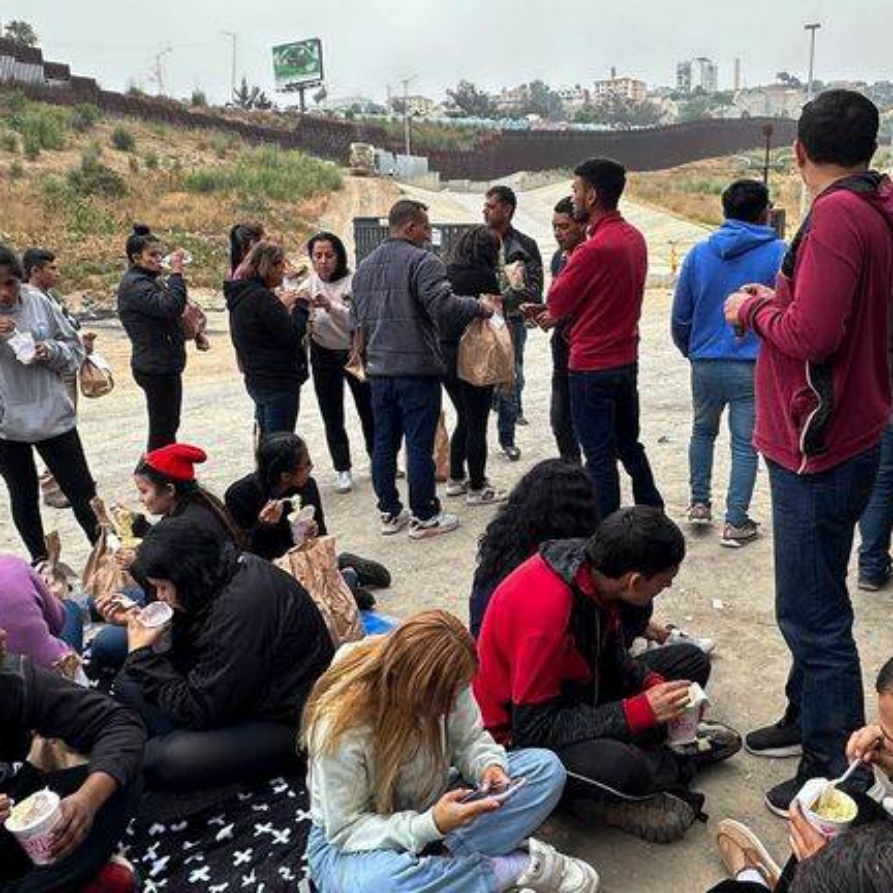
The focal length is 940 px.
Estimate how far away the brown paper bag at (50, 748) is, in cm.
296.9
